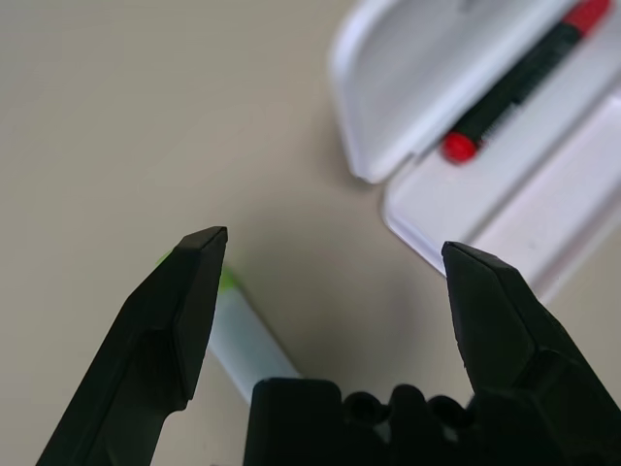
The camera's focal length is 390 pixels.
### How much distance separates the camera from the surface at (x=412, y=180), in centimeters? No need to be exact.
19 centimeters

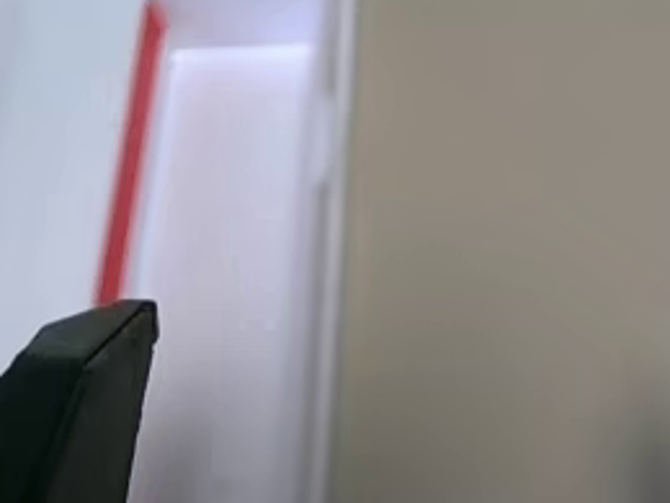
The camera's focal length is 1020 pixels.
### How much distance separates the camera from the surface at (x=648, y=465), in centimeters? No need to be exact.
15 centimeters

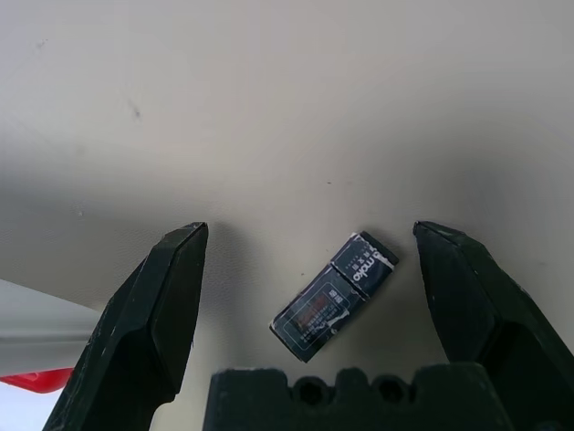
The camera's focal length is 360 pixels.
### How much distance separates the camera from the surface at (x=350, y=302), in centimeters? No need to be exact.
11 centimeters

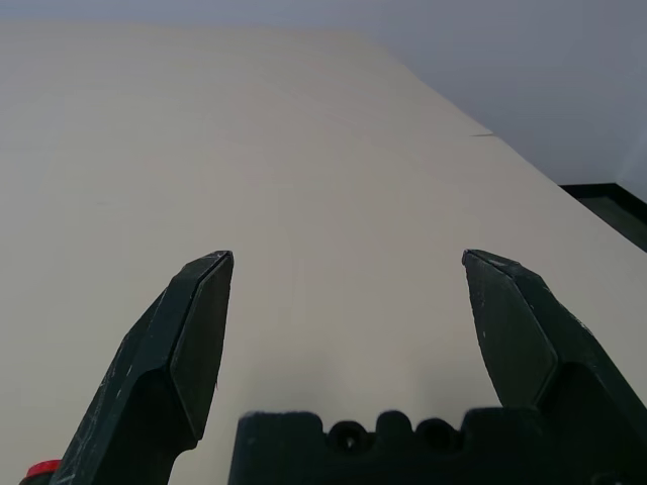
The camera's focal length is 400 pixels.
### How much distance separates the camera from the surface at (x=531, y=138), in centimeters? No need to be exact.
127 centimeters

